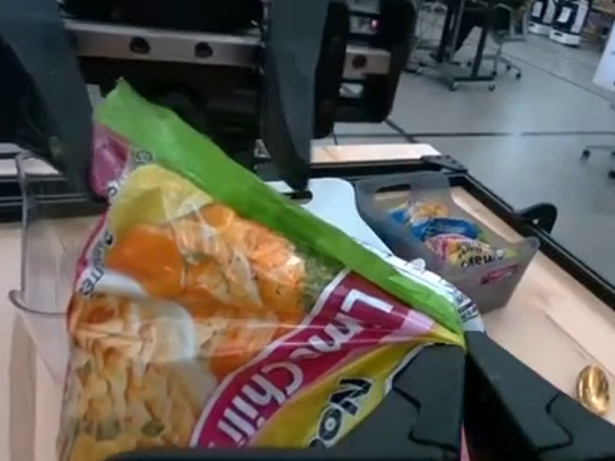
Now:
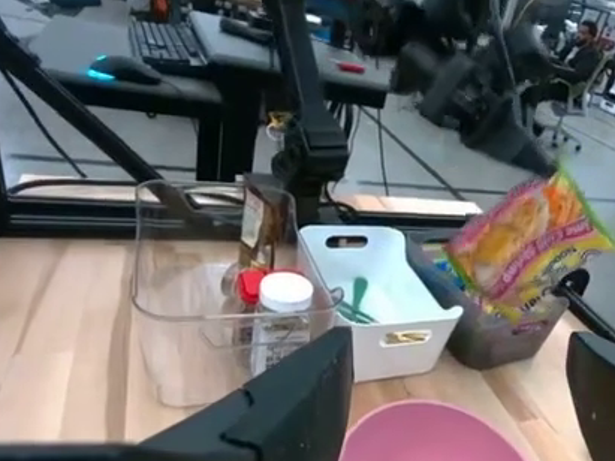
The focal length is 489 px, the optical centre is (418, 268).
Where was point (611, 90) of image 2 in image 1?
[559, 19]
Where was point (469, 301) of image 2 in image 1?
[431, 252]
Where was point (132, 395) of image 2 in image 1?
[42, 407]
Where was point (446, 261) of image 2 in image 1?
[402, 210]
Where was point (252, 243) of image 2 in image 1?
hidden
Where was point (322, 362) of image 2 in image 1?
on the gripper
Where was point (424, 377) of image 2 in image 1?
hidden
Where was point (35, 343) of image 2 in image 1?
out of view
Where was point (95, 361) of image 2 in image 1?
out of view
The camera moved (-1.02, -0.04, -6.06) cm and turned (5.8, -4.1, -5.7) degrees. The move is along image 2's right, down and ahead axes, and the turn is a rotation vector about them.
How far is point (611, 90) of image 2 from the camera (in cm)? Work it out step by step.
Match in image 1: (559, 19)
Lens distortion: small
Corrected for the turn = (559, 19) rotated by (-5.8, 4.1, 5.7) degrees = (612, 90)
Parallax in x = 612 - 611 = 1 px, too small to triangulate
Depth by eye ≈ 549.2 cm
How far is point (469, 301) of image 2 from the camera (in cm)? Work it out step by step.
Match in image 1: (431, 252)
Lens distortion: small
Corrected for the turn = (431, 252) rotated by (-5.8, 4.1, 5.7) degrees = (465, 305)
Parallax in x = 465 - 469 = -4 px, too small to triangulate
Depth by eye ≈ 54.4 cm
